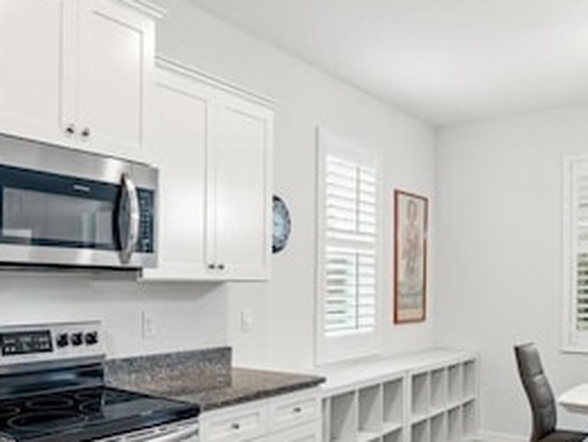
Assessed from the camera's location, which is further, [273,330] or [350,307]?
[350,307]

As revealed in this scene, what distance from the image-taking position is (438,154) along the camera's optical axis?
20.0 feet

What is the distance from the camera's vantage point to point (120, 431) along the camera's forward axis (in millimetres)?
2010

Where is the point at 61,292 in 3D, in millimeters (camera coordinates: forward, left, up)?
(2609, 951, -293)

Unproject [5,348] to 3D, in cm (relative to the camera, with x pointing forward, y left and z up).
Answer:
(227, 104, -46)

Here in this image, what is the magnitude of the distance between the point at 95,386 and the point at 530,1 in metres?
2.80

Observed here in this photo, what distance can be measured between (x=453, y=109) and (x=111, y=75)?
3.67 metres

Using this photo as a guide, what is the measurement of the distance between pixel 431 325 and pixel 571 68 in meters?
2.37

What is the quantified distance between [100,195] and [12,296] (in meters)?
0.52

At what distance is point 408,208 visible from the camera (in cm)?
557

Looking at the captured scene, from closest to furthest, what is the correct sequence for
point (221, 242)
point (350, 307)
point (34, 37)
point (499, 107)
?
point (34, 37) < point (221, 242) < point (350, 307) < point (499, 107)

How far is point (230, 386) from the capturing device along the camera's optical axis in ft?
9.18

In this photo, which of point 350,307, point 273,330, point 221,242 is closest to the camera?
point 221,242

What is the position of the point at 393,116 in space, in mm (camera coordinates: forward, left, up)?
(5440, -759, 803)

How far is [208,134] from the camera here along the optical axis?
3040 millimetres

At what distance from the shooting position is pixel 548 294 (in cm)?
542

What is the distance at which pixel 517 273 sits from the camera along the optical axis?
18.3 ft

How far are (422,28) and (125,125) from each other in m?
2.03

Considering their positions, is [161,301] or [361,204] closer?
[161,301]

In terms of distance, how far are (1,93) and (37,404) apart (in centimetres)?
105

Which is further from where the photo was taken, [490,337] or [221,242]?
[490,337]

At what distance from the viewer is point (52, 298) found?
2567mm

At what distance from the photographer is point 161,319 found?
10.0ft
